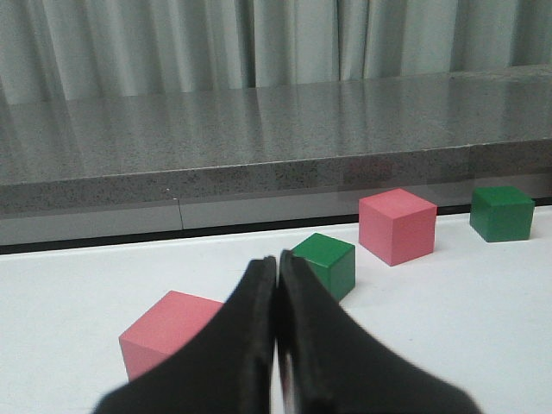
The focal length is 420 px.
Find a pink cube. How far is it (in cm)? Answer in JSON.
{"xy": [395, 219], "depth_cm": 44.3}
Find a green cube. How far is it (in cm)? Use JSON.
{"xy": [501, 216], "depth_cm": 48.1}
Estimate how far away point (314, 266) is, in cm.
40.0
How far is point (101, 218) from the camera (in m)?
0.554
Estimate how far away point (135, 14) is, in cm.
103.0
